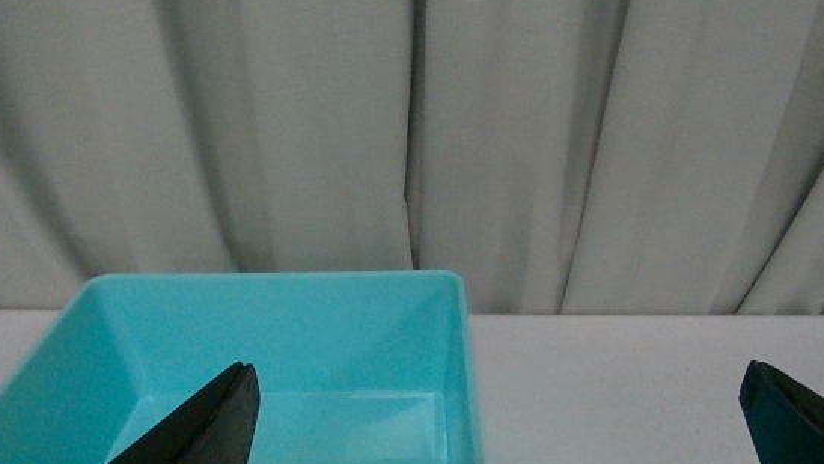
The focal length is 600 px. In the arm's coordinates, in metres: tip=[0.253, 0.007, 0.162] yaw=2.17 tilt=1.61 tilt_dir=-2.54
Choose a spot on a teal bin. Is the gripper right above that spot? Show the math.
Teal bin: pixel (460, 308)
Spot straight below the gripper: below the picture
Offset right in the picture ≈ 0.008 m
Offset up in the picture ≈ 0.221 m
Picture right, in the arm's axes = (cos(yaw), sin(yaw)) = (cos(2.17), sin(2.17)) = (-0.564, 0.826)
Picture up, in the arm's axes = (-sin(yaw), cos(yaw)) = (-0.826, -0.564)
Move = offset right × picture right + offset up × picture up = 0.008 × (-0.564, 0.826) + 0.221 × (-0.826, -0.564) = (-0.187, -0.118) m
New position = tip + move = (0.253, 0.007) + (-0.187, -0.118) = (0.066, -0.111) m
Distance to move = √((-0.187)² + (-0.118)²) = 0.221 m
Lined up (within 0.02 m)? 0.221 ≥ 0.02, so no
